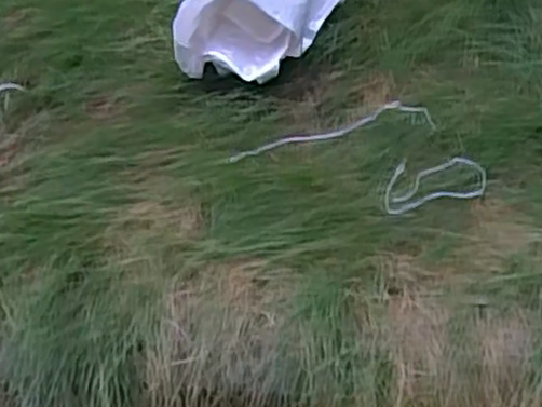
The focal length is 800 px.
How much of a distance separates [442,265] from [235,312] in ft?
0.67

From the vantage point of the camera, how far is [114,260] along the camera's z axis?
0.75 meters

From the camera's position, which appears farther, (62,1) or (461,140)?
(62,1)

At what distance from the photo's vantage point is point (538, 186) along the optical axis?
2.718 ft

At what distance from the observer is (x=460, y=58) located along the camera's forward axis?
3.207 ft

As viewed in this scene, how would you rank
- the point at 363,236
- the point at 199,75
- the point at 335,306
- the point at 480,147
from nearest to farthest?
the point at 335,306 → the point at 363,236 → the point at 480,147 → the point at 199,75

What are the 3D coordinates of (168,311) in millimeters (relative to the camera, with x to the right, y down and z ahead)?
(-89, 95, 708)

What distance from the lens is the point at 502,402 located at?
2.206 feet

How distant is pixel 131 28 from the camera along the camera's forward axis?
3.350ft

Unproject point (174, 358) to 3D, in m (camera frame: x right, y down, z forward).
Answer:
(-0.082, 0.132, 0.687)

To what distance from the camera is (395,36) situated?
992mm

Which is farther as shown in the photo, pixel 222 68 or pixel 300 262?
pixel 222 68

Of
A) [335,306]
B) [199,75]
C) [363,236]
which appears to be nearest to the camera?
[335,306]

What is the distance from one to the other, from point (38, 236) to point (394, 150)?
381 millimetres

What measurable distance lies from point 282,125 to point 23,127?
0.994 ft

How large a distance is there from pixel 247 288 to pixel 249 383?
0.09m

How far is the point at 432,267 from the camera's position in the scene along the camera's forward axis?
0.76m

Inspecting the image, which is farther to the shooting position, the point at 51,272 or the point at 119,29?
the point at 119,29

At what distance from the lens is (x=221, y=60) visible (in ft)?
3.07

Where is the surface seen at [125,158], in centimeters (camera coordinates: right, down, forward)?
(-16.4, -5.2, 91.2)

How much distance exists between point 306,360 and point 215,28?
1.478 feet

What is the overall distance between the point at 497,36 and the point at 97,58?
0.50 metres

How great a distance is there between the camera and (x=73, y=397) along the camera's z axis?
0.69 metres
